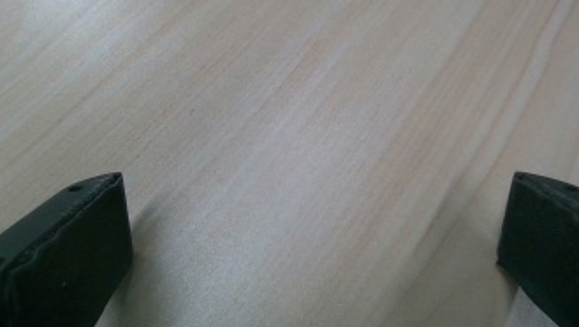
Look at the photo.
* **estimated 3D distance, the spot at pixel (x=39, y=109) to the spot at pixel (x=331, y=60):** 94mm
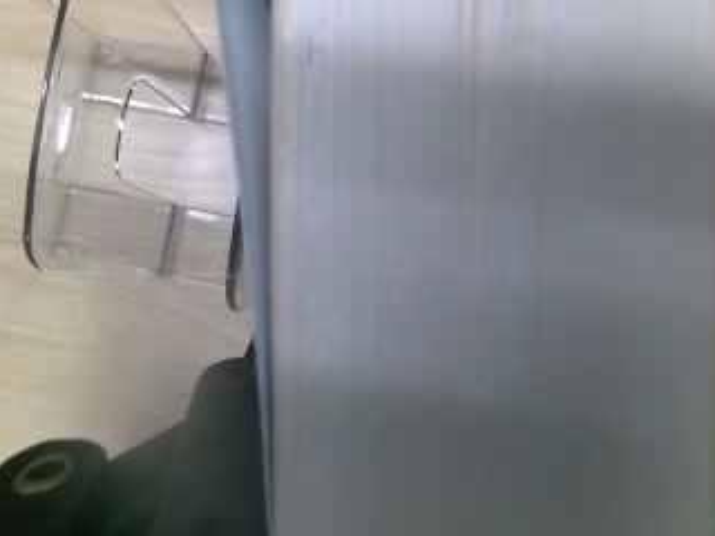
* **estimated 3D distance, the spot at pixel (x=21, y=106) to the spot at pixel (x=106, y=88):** 57mm
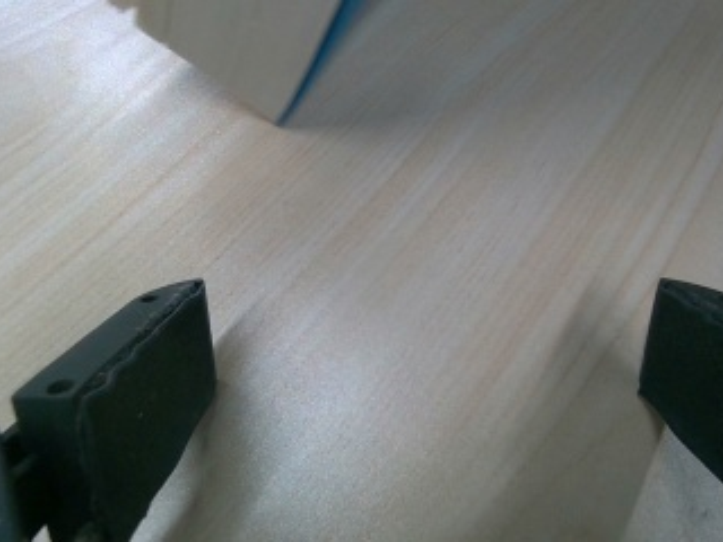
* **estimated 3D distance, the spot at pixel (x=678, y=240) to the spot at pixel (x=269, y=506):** 110mm
